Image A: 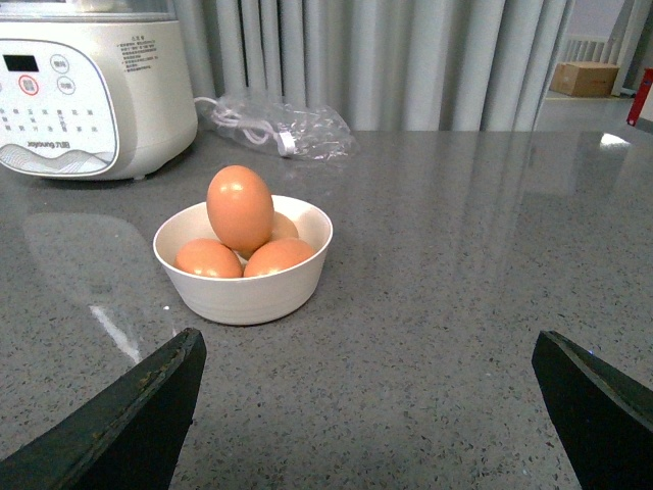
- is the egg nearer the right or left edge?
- Left.
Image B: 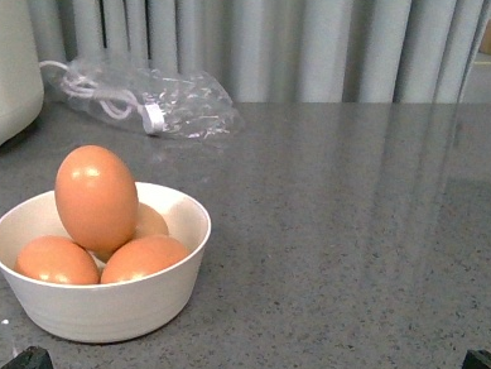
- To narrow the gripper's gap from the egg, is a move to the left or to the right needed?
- Left.
